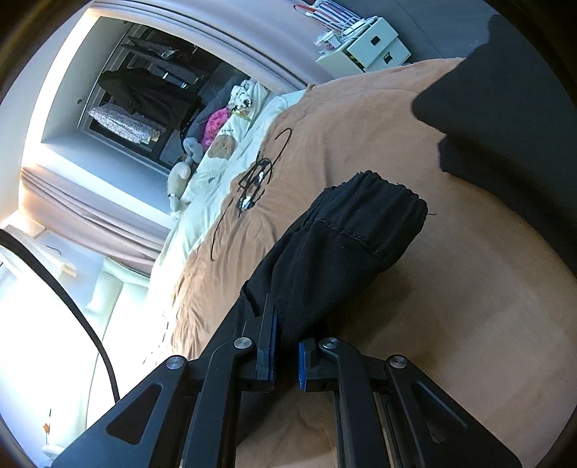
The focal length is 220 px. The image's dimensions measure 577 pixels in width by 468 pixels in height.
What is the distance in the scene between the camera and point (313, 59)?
1.056 meters

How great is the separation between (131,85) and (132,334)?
1848 mm

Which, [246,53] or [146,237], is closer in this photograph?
[246,53]

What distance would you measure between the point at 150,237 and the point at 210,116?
0.989 metres

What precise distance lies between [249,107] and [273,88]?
202mm

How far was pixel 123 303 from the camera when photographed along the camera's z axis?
1.330 m

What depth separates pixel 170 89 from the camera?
1259 mm

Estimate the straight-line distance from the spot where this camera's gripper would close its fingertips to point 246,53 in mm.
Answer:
1443

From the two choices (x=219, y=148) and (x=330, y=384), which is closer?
(x=330, y=384)

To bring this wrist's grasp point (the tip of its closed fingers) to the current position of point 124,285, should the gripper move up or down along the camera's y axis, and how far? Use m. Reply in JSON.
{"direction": "down", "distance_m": 0.311}

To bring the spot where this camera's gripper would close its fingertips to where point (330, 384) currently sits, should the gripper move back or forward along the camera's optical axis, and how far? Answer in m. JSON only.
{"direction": "back", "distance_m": 0.067}

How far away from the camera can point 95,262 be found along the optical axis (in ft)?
4.573

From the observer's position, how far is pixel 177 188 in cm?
143.1

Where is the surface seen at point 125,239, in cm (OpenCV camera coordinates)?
(-121.3, -2.7, 139.9)

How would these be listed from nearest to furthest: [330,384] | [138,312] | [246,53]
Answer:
1. [330,384]
2. [246,53]
3. [138,312]

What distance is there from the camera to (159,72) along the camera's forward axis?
1157mm

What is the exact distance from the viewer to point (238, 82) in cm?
125.2

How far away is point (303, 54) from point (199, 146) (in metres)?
0.953

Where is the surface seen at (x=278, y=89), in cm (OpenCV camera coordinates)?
(-3.2, -95.8, 115.6)

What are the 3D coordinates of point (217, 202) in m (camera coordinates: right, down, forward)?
(-0.334, -0.206, 1.088)

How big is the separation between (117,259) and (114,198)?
1.680ft

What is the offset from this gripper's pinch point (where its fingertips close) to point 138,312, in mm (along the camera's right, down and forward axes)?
(-1088, 487, 1228)

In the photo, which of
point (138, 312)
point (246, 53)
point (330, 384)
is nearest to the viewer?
point (330, 384)

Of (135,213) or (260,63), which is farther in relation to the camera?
(135,213)

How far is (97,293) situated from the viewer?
1.213 meters

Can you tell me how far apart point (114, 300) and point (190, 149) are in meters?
1.264

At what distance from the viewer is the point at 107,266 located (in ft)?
4.705
